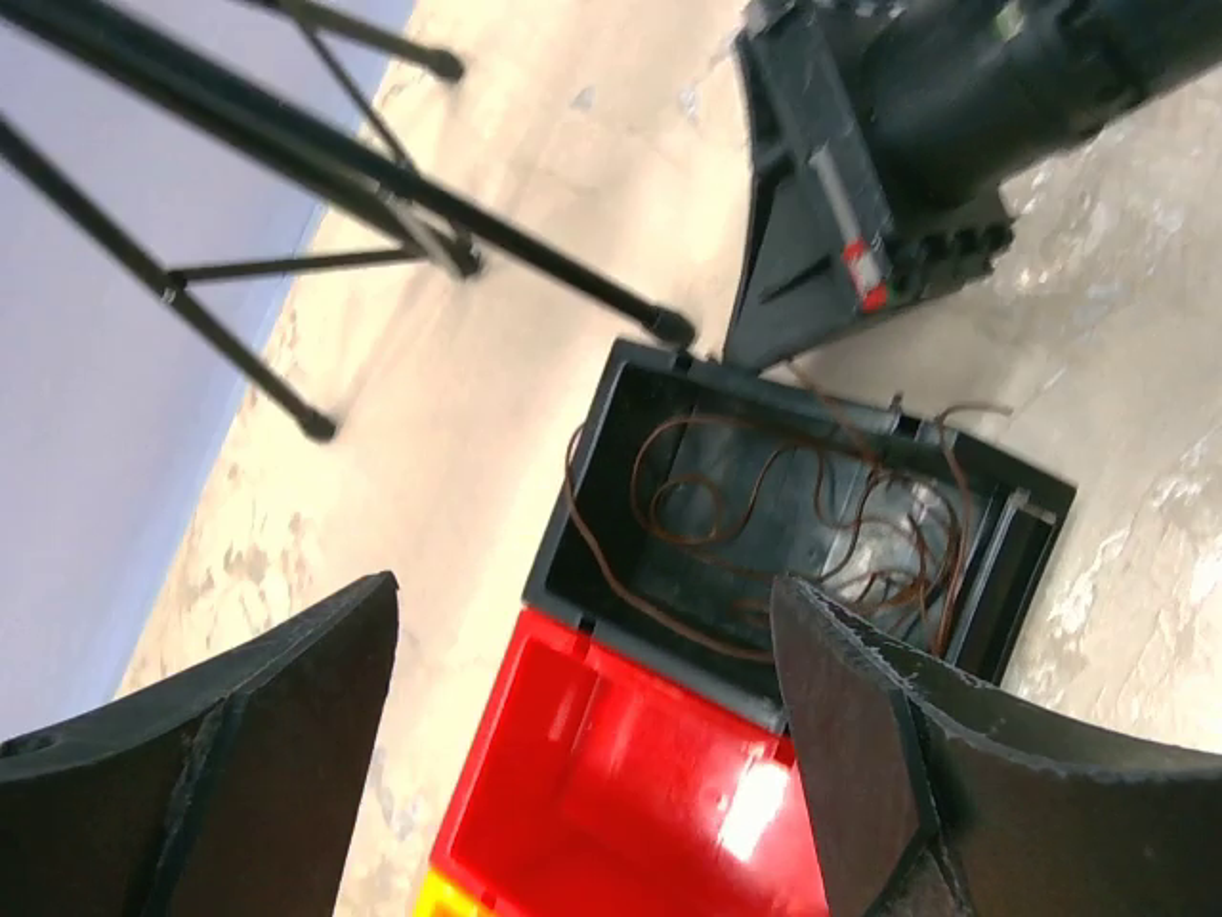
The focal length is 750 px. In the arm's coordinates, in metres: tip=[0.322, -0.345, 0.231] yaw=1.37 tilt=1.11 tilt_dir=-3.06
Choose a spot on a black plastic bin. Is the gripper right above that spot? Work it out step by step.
Black plastic bin: pixel (1020, 505)
Where the gripper would land: (832, 602)
Gap right in the picture ≈ 0.079 m
Gap up in the picture ≈ 0.033 m
Picture right, in the arm's axes = (cos(yaw), sin(yaw)) = (cos(1.37), sin(1.37)) = (0.199, 0.980)
Picture up, in the arm's axes = (-sin(yaw), cos(yaw)) = (-0.980, 0.199)
Move = gap right × picture right + gap up × picture up = 0.079 × (0.199, 0.980) + 0.033 × (-0.980, 0.199) = (-0.017, 0.084) m
New position = tip + move = (0.322, -0.345) + (-0.017, 0.084) = (0.305, -0.261) m
Distance to move = √((-0.017)² + 0.084²) = 0.086 m
Lined up (within 0.02 m)? 0.086 ≥ 0.02, so no
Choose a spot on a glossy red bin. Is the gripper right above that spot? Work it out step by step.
Glossy red bin: pixel (613, 793)
Where the gripper would land: (832, 602)
Gap right in the picture ≈ -0.111 m
Gap up in the picture ≈ -0.093 m
Picture right, in the arm's axes = (cos(yaw), sin(yaw)) = (cos(1.37), sin(1.37)) = (0.199, 0.980)
Picture up, in the arm's axes = (-sin(yaw), cos(yaw)) = (-0.980, 0.199)
Move = gap right × picture right + gap up × picture up = -0.111 × (0.199, 0.980) + (-0.093) × (-0.980, 0.199) = (0.069, -0.127) m
New position = tip + move = (0.322, -0.345) + (0.069, -0.127) = (0.391, -0.472) m
Distance to move = √(0.069² + (-0.127)²) = 0.145 m
Lined up (within 0.02 m)? 0.145 ≥ 0.02, so no
